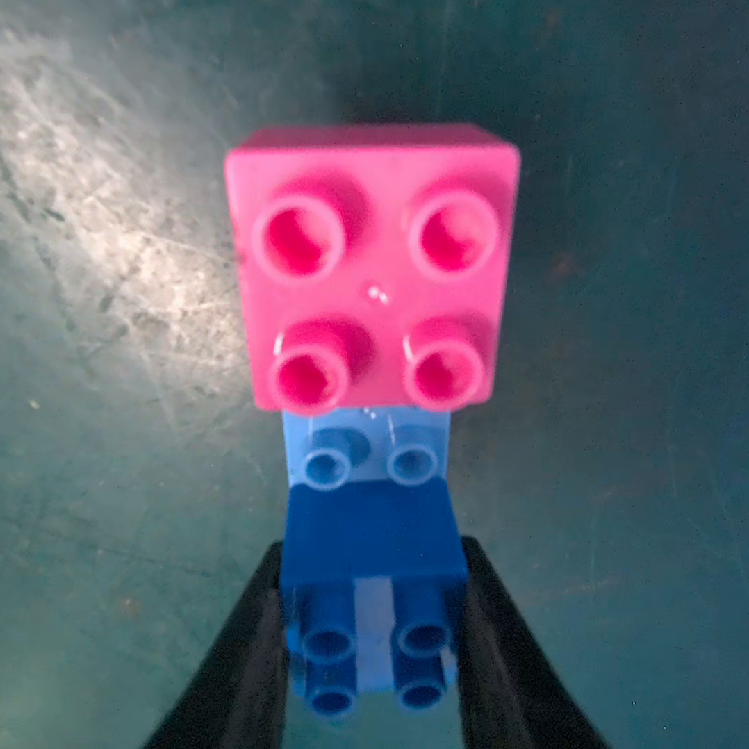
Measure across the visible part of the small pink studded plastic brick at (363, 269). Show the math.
Real span ≈ 3.5 cm
Edges: (240, 273), (506, 266)
Apparent span = √((506 − 240)² + (273 − 266)²) = 266 px
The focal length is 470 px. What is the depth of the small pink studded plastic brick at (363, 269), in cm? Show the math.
Distance from the camera = focal length × real span ÷ apparent span = 470 × 3.5 ÷ 266 = 6.2 cm
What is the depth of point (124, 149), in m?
0.085
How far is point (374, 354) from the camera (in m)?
0.066
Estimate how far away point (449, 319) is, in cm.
6.4
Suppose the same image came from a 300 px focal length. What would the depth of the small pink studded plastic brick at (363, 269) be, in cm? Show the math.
Distance from the camera = focal length × real span ÷ apparent span = 300 × 3.5 ÷ 266 = 3.9 cm
